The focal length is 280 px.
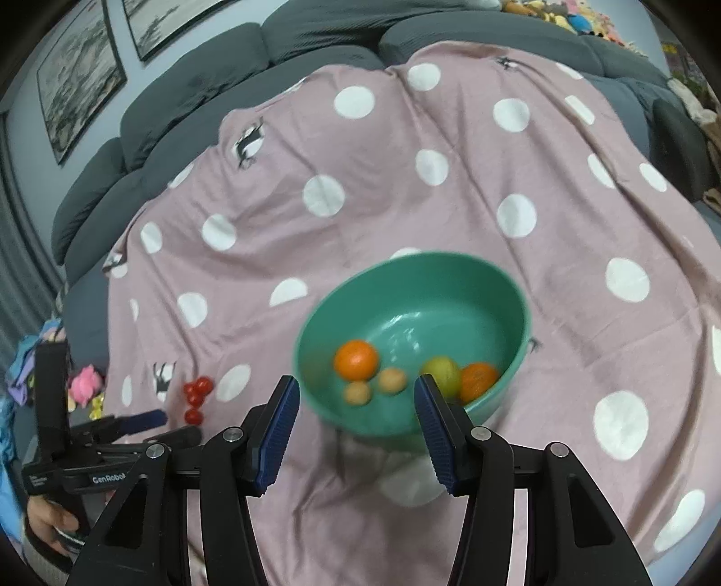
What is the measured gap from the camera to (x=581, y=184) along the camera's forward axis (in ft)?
0.918

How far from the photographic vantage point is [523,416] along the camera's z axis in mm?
190

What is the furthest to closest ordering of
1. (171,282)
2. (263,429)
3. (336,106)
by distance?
(171,282) > (336,106) > (263,429)

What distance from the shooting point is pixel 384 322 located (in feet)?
1.078

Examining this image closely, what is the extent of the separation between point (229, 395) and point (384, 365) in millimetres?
237

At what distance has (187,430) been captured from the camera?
0.574 ft

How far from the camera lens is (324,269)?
1.571 feet

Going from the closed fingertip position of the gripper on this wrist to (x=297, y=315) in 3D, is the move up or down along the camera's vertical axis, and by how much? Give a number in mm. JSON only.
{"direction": "up", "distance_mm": 26}

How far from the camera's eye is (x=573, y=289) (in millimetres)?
273

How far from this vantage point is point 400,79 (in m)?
0.392

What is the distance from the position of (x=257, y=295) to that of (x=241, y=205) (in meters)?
0.166

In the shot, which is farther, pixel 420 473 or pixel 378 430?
pixel 420 473

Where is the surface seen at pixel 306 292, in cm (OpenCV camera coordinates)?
(-9.1, -2.8, 47.3)

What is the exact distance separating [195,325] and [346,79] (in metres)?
0.529

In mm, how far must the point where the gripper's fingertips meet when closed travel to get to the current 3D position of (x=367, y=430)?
52

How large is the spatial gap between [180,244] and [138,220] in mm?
173

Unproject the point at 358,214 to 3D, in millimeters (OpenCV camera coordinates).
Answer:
(-2, -160, 451)

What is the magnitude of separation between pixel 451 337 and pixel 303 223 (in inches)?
12.06

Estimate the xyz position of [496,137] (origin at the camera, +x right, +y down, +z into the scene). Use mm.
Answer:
(227, -283, 353)

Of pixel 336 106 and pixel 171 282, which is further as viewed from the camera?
pixel 171 282

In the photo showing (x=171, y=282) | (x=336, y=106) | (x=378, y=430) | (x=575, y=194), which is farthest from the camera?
(x=171, y=282)

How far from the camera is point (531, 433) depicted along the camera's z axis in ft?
0.574

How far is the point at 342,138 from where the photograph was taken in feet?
1.292

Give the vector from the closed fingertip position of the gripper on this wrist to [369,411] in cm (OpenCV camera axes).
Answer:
(0.9, 6.3, 12.8)

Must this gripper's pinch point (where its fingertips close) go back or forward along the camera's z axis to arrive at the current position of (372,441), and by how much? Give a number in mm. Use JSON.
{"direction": "forward", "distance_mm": 58}

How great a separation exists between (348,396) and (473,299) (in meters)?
0.166

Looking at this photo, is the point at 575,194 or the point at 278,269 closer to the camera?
the point at 575,194
